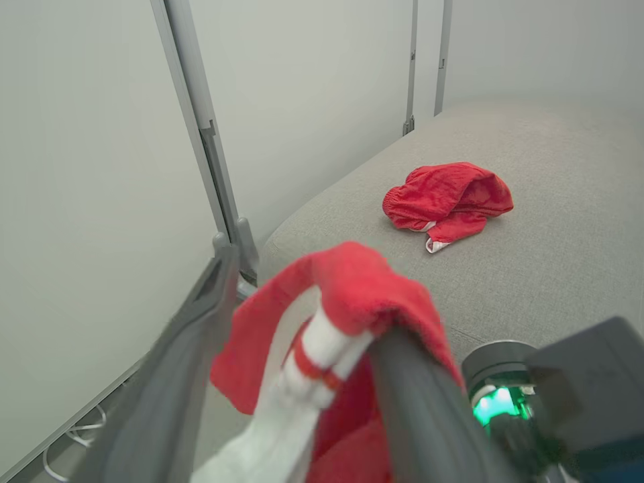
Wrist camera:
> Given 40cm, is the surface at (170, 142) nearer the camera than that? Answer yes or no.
No
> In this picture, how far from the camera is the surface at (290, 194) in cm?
About 97.4cm
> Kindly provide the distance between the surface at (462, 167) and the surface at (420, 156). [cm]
About 27.7cm
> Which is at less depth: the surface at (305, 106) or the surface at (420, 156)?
The surface at (420, 156)
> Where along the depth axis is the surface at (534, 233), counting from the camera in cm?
About 47.3cm
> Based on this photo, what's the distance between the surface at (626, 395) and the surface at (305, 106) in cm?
About 93.9cm
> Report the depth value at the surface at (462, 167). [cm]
About 45.5cm
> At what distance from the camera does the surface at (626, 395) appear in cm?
About 6.7cm
